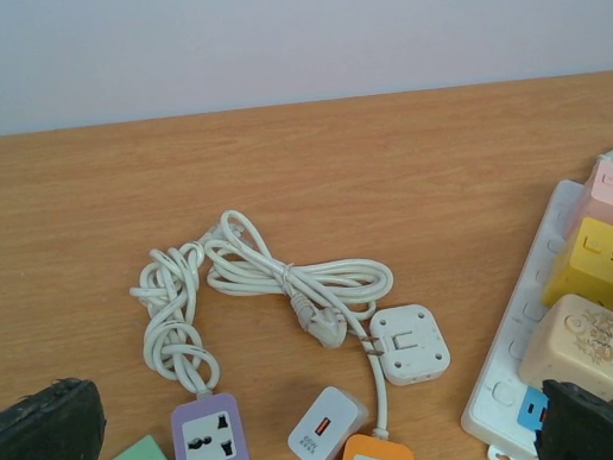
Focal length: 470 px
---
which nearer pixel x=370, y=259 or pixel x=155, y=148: Pixel x=370, y=259
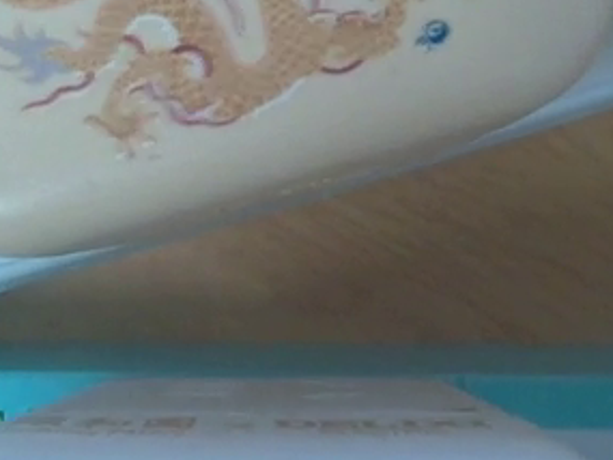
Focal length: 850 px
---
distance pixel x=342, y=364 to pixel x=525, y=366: 27 millimetres
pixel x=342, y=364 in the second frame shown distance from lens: 129 millimetres
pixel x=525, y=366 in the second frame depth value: 125 millimetres
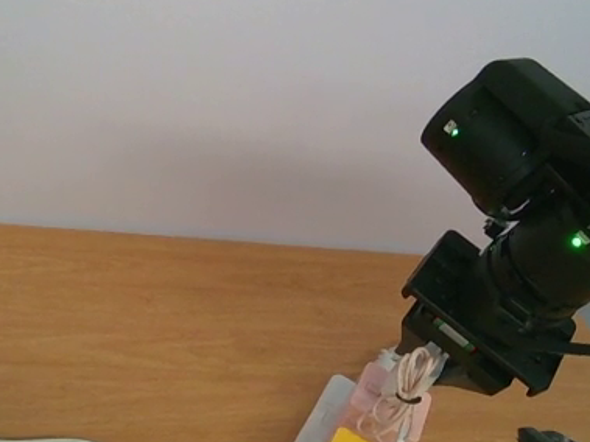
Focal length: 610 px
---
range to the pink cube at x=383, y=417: 469 millimetres
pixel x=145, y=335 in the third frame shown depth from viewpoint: 577 millimetres
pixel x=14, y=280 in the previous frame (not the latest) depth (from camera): 121 millimetres
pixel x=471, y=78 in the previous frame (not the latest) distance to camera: 60 millimetres
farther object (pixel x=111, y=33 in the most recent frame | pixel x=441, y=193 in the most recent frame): Pixel x=441, y=193 in the most recent frame
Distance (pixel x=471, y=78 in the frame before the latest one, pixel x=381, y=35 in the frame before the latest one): 7 millimetres
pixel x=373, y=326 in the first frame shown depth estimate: 397 millimetres
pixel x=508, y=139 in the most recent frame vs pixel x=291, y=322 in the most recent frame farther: Pixel x=291, y=322 in the most recent frame
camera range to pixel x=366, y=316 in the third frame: 721 millimetres
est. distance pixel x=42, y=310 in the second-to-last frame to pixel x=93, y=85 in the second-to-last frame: 96 millimetres
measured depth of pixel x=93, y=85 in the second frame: 59 millimetres
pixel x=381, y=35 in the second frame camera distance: 59 millimetres
